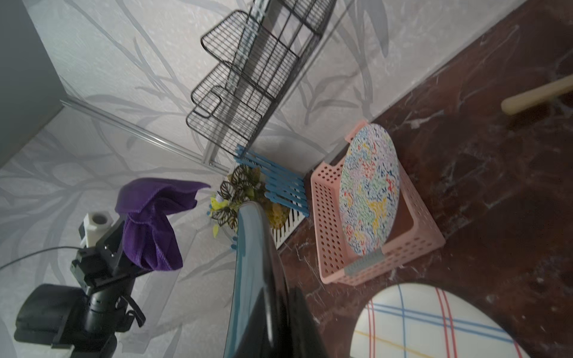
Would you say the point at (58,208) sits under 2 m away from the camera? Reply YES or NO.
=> YES
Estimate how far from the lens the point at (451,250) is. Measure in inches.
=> 11.5
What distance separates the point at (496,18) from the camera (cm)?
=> 36.8
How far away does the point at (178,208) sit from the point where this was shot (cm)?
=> 35.0
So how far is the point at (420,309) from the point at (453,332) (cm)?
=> 4.1
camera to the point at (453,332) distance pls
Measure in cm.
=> 25.4
